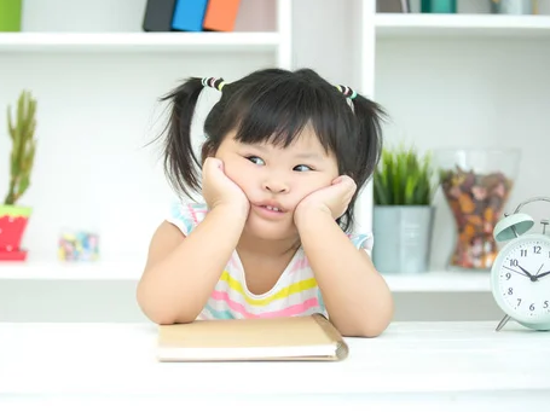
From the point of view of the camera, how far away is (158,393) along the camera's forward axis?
0.75m

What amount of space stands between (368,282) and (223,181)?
0.23 metres

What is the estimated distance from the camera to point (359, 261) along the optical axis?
3.75ft

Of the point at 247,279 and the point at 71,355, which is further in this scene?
the point at 247,279

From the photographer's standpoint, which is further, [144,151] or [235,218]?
[144,151]

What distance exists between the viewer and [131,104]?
2.24 meters

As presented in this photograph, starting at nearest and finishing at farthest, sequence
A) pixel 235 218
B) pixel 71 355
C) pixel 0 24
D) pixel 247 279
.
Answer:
1. pixel 71 355
2. pixel 235 218
3. pixel 247 279
4. pixel 0 24

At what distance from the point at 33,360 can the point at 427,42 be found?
1.65 metres

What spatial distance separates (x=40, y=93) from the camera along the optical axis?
223cm

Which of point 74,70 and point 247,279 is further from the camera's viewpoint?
point 74,70

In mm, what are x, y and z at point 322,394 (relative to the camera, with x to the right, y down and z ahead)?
(41, 164, 760)

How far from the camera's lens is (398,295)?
7.43ft

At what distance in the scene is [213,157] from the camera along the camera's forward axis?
4.04 feet

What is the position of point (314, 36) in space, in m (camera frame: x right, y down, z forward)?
(0.10, -0.43, 2.20)

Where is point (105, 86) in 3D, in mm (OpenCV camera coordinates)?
(-439, -311, 2234)

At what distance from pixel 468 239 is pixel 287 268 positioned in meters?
0.78

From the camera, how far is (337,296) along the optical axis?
111 cm

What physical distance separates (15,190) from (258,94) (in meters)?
1.09

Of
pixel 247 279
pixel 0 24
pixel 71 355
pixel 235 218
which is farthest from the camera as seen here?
pixel 0 24

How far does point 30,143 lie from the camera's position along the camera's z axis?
2116 millimetres

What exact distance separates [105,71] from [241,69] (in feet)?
1.16

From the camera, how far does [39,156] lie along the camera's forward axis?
7.32 feet

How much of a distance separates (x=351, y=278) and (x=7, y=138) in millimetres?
1391
